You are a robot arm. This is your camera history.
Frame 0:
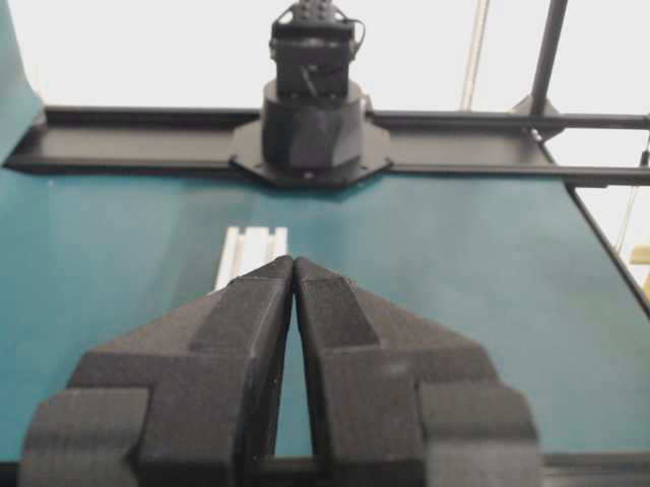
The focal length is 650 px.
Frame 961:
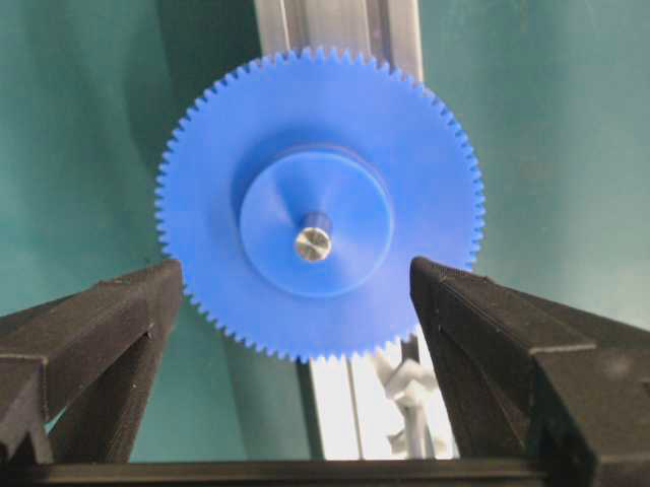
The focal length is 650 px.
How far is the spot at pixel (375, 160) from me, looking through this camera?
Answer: Approximately 7 inches.
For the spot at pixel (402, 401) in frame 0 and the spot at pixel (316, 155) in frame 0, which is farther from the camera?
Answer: The spot at pixel (316, 155) in frame 0, it's more distant.
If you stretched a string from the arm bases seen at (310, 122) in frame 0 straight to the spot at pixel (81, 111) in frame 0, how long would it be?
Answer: Roughly 15 inches in a straight line.
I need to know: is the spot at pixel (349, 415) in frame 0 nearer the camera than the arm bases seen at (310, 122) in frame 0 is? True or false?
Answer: True.
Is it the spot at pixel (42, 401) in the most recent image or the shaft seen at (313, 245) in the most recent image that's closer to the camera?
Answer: The spot at pixel (42, 401) in the most recent image is nearer.
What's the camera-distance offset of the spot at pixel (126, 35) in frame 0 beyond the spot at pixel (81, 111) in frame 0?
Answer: My estimate is 13 inches.
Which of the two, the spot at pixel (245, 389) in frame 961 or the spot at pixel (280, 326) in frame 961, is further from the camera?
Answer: The spot at pixel (245, 389) in frame 961 is farther.
